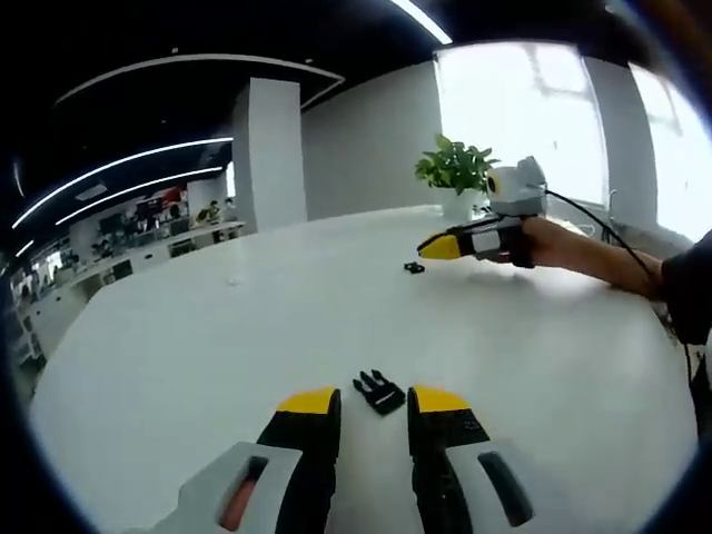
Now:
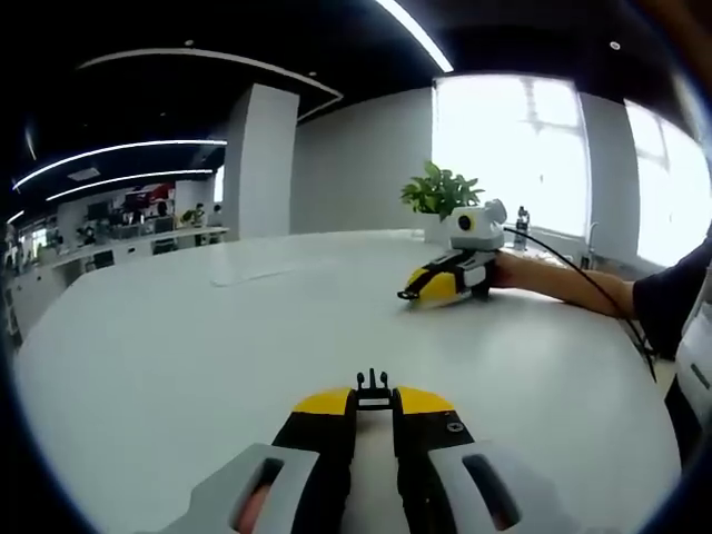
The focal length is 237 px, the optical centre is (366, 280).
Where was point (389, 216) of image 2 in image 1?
[406, 193]
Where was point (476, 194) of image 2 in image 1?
[491, 164]
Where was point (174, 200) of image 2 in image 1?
[187, 202]
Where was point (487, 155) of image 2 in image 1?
[498, 124]
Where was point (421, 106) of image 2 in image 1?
[424, 81]
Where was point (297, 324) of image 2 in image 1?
[314, 317]
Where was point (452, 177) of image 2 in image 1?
[465, 149]
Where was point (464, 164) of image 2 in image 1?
[475, 135]
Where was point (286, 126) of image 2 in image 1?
[290, 115]
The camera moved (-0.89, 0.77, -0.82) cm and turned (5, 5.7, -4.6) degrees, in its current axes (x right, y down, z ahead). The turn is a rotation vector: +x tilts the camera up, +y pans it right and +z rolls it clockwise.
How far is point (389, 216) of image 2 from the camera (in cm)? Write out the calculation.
In image 1: (406, 193)
Lens distortion: small
Without the rotation = (406, 193) rotated by (-5, -5.7, 4.6) degrees = (387, 219)
Disparity in y = 219 - 216 = 3 px, too small to triangulate
Depth ≈ 293.1 cm
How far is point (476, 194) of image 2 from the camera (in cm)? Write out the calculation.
In image 1: (491, 164)
Lens distortion: too large to triangulate
Depth ≈ 93.5 cm
